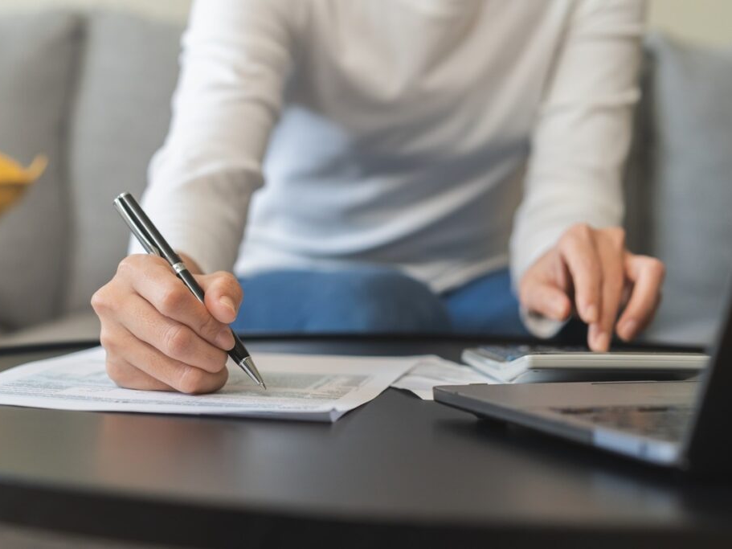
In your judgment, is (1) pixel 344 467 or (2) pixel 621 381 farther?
(2) pixel 621 381

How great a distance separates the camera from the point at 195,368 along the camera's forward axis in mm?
500

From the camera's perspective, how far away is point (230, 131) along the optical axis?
3.06ft

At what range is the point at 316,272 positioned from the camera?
1.01 m

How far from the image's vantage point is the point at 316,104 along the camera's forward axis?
1245 millimetres

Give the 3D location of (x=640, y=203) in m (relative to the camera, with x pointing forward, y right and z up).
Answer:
(1.75, 0.59, 0.15)

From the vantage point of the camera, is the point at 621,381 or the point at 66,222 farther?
the point at 66,222

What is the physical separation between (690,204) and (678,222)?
43mm

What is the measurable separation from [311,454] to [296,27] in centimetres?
89

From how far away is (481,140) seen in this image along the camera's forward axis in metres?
1.29

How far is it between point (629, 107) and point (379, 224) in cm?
43

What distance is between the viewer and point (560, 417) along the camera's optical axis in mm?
361

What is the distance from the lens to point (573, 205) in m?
1.10

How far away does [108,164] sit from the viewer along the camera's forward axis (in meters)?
1.69

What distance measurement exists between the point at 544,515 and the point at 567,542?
0.06 feet

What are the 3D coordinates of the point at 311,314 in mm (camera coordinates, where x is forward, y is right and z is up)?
(933, -62, -46)

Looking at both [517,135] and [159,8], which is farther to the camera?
[159,8]

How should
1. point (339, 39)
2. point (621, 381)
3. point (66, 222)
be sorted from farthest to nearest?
1. point (66, 222)
2. point (339, 39)
3. point (621, 381)

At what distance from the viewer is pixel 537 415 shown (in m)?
0.37

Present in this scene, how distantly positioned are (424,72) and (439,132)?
9cm

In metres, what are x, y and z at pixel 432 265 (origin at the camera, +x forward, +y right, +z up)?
(1.32, 0.11, 0.01)

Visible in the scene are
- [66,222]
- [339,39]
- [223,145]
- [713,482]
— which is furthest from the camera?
[66,222]

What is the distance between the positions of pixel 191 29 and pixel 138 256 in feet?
2.00
